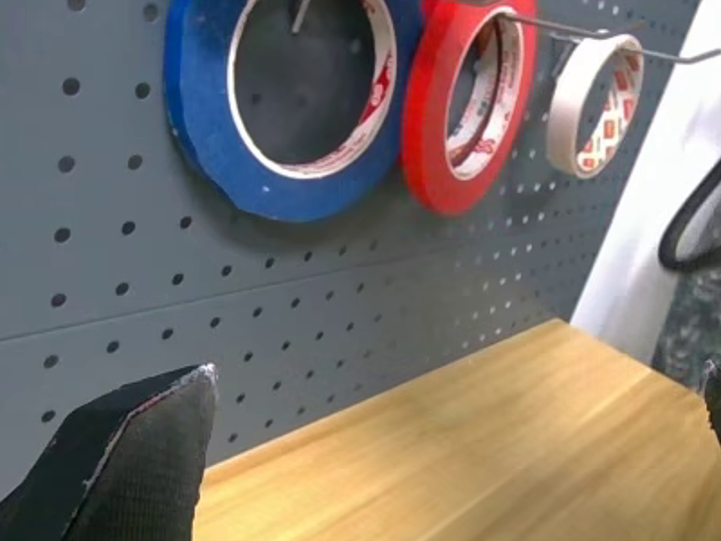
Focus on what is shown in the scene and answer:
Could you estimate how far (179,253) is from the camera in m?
0.28

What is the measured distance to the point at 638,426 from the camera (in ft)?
1.64

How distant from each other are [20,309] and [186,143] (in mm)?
80

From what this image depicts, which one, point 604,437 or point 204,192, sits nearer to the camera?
point 204,192

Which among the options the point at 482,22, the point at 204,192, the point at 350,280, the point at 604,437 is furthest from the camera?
the point at 604,437

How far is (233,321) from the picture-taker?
1.071 ft

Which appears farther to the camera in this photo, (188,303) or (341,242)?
(341,242)

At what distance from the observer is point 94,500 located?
6.7cm

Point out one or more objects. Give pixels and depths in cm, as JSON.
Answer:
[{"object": "blue roll", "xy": [208, 91], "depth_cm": 24.3}]

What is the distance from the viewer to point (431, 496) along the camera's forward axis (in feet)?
1.26

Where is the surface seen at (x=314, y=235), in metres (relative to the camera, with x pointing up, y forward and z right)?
(0.016, 0.337, -0.021)

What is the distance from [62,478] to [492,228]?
42.3cm

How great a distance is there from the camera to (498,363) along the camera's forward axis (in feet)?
1.76

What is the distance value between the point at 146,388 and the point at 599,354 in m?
0.56

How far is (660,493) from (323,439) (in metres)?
0.22

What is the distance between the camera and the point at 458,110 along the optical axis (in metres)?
0.38

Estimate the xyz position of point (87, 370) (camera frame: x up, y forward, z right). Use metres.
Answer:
(-0.039, 0.277, -0.105)

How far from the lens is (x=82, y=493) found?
66 millimetres
